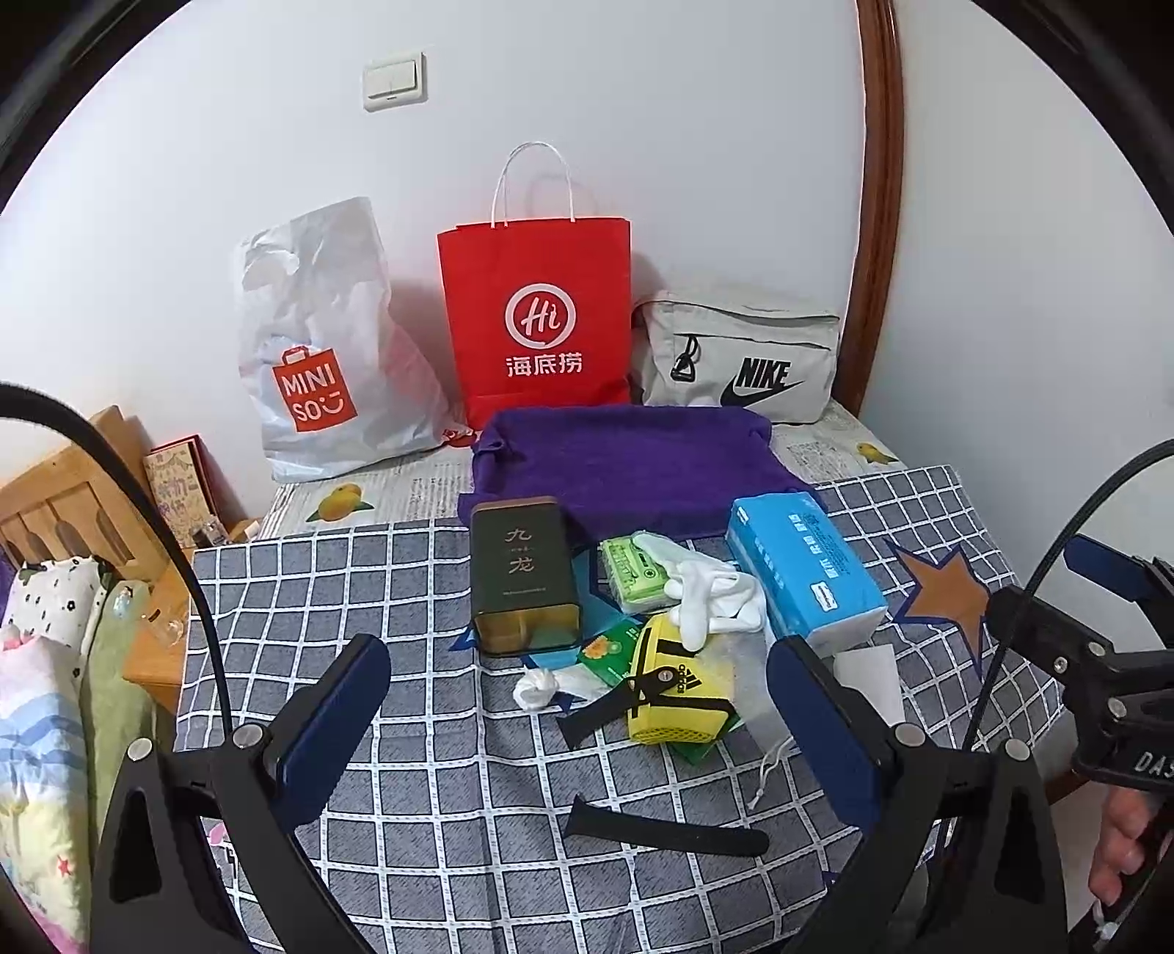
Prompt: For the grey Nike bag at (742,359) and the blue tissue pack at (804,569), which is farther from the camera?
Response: the grey Nike bag

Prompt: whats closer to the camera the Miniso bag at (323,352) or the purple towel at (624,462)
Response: the Miniso bag

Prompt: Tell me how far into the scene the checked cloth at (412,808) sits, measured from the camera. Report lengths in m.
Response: 0.241 metres

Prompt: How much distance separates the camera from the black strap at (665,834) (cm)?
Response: 23.3 centimetres

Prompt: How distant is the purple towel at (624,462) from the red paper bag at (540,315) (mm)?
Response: 207 millimetres

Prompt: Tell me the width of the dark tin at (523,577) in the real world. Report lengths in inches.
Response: 3.1 inches

